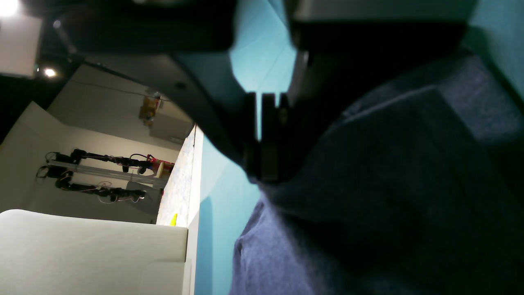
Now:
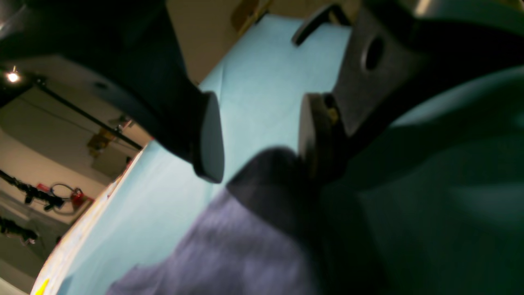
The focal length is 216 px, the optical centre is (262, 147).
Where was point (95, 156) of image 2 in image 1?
[150, 125]
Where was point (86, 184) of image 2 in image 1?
[153, 150]
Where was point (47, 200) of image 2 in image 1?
[139, 165]
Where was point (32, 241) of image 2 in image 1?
[141, 197]
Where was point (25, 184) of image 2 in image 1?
[118, 157]
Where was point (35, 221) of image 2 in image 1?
[138, 182]
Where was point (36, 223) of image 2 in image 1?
[139, 183]
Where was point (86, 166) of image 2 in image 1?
[147, 136]
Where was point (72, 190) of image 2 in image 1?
[145, 157]
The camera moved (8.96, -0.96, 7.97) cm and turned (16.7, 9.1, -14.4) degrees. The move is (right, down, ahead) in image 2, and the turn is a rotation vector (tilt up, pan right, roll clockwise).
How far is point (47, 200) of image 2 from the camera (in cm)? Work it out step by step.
In image 1: (139, 165)
Lens distortion: small
With the camera's turn undone = (139, 165) rotated by (-16.7, -9.1, 14.4) degrees = (71, 195)
Disparity in x = 71 - 47 = 24 px
Pixels from centre = 71 - 262 = -191 px
Depth = (focal length * move right - pixels from centre * move ahead) / disparity = (216 * 8.96 - (-191) * 7.97) / 24 = (1935.36 - (-1522.27)) / 24 = 3457.63 / 24 = 144.1 cm
